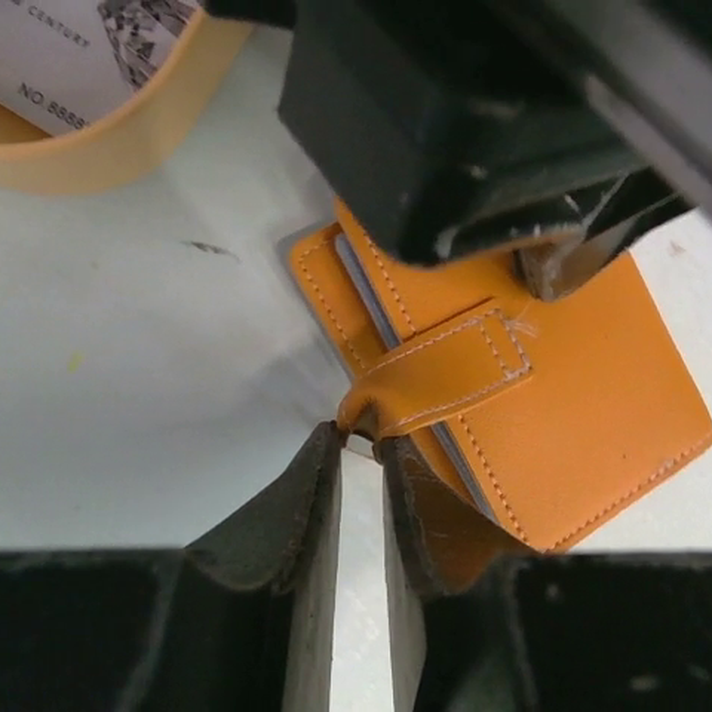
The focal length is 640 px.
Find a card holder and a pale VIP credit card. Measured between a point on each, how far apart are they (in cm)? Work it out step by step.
Card holder: pixel (536, 392), depth ≈ 15.6 cm
Pale VIP credit card: pixel (60, 55), depth ≈ 14.3 cm
Offset across the image ≈ 13.4 cm
Depth offset = 15.6 − 14.3 = 1.3 cm
Straight-line distance = √(offset across the image² + depth offset²) = √(13.4² + 1.3²) = 13.5 cm
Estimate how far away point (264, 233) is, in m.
0.165
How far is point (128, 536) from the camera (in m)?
0.159
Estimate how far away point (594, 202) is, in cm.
7.4
